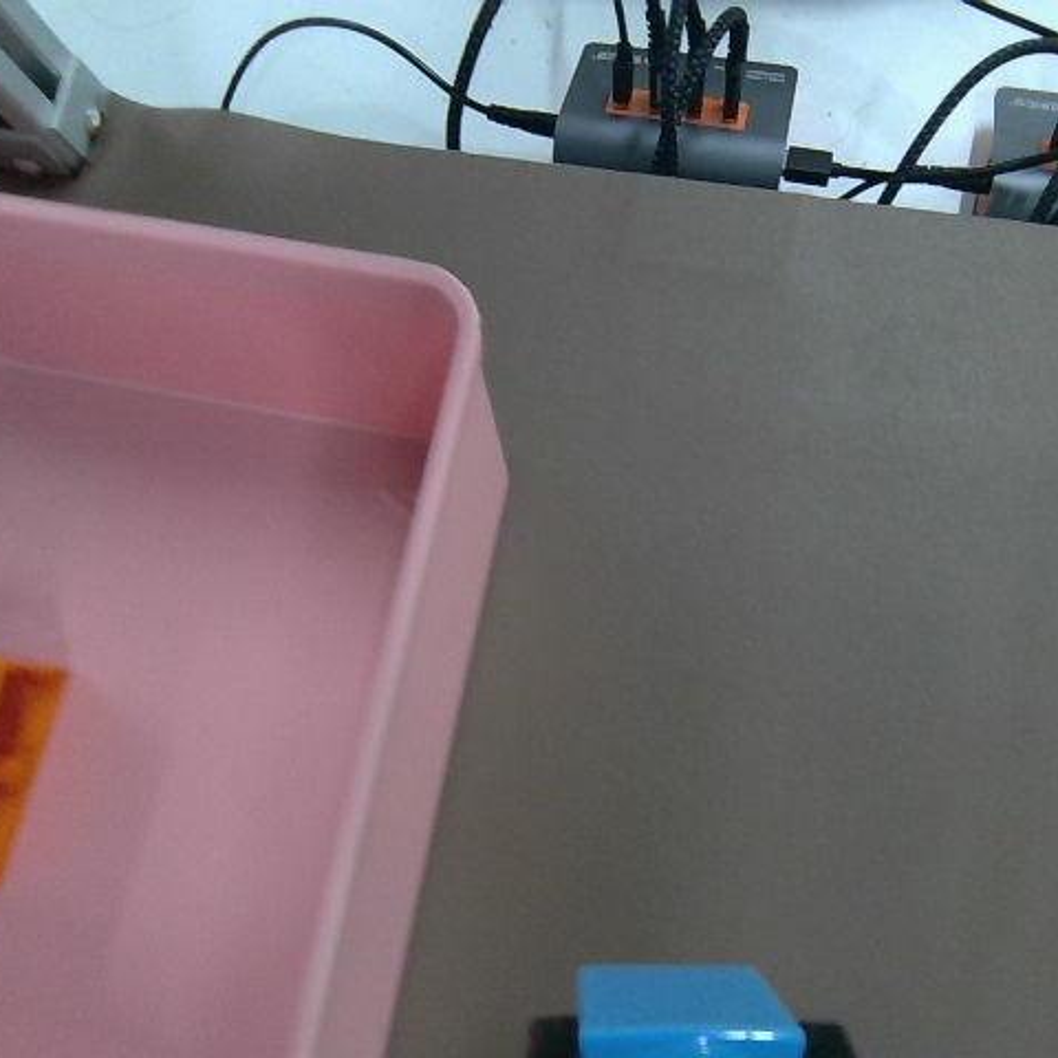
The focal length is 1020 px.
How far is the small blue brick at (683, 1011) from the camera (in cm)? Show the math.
True size: about 3.0 cm
Endpoints: (578, 1011), (787, 1011)
Size in pixels = 787 - 578 = 209 px
Depth = focal length * true size / size in pixels = 1020 * 3.0 / 209 = 14.6 cm
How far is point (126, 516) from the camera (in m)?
0.312
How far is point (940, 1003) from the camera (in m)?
0.270
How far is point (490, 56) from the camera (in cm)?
46.7
